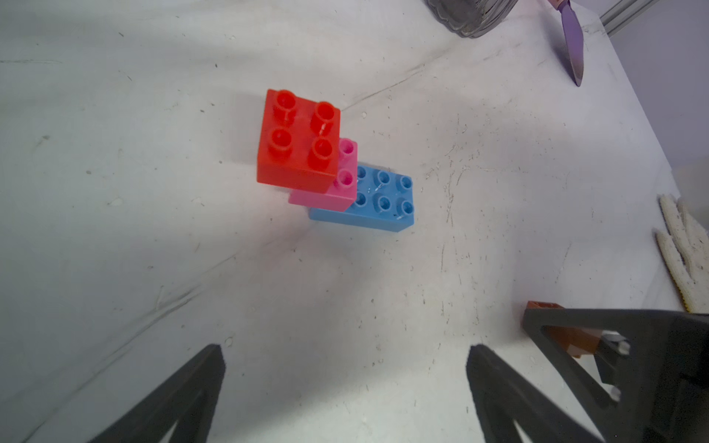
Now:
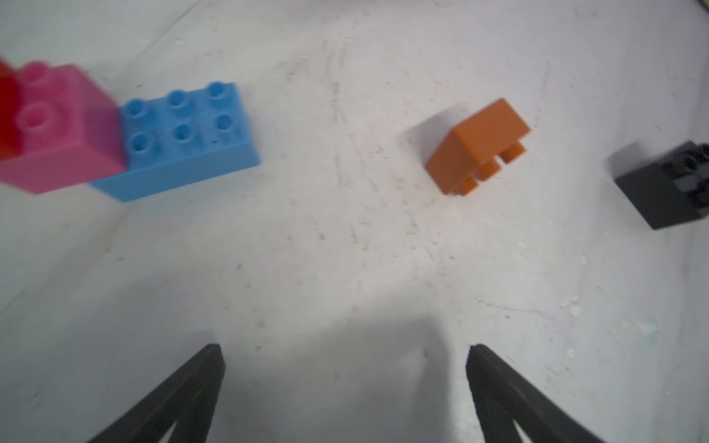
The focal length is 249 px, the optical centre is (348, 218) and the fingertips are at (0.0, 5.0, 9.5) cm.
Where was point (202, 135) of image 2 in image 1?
[391, 208]
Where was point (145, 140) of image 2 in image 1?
[364, 198]
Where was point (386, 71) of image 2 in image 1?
[482, 201]
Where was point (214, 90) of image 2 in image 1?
[406, 182]
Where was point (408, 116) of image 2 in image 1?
[488, 240]
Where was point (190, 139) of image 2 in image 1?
[387, 210]
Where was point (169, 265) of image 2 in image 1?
[330, 279]
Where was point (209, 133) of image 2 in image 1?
[395, 208]
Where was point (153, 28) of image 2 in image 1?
[351, 96]
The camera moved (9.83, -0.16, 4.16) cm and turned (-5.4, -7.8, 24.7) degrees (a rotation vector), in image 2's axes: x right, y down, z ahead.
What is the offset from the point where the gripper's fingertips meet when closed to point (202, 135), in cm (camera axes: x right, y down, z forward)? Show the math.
In image 1: (391, 208)
Lens distortion: small
Corrected for the turn = (391, 208) rotated by (5.4, 7.8, -24.7) degrees = (413, 159)
Disparity in x = 413 − 202 = 211 px
Pixels from centre = 413 − 348 = 65 px
Depth = (focal length × move right − pixels from centre × move ahead) ÷ disparity = (249 × 9.83 − 65 × 4.16) ÷ 211 = (2447.67 − 270.4) ÷ 211 = 2177.27 ÷ 211 = 10.3 cm
Right of the camera ≈ -6.0 cm
Down from the camera ≈ -3.2 cm
Offset = (right, down, depth) − fingertips = (-6.0, -3.2, 10.3) − (0.0, 5.0, 9.5) = (-6.0, -8.2, 0.8) cm
Between the fingers? no
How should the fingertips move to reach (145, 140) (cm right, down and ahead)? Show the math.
In image 1: (364, 198)
Lens distortion: small
Corrected for the turn = (364, 198) rotated by (5.4, 7.8, -24.7) degrees = (383, 162)
Disparity in x = 383 − 145 = 238 px
Pixels from centre = 383 − 348 = 35 px
Depth = (focal length × move right − pixels from centre × move ahead) ÷ disparity = (249 × 9.83 − 35 × 4.16) ÷ 238 = (2447.67 − 145.6) ÷ 238 = 2302.07 ÷ 238 = 9.7 cm
Right of the camera ≈ -7.9 cm
Down from the camera ≈ -2.8 cm
Offset = (right, down, depth) − fingertips = (-7.9, -2.8, 9.7) − (0.0, 5.0, 9.5) = (-7.9, -7.8, 0.2) cm
Between the fingers? no
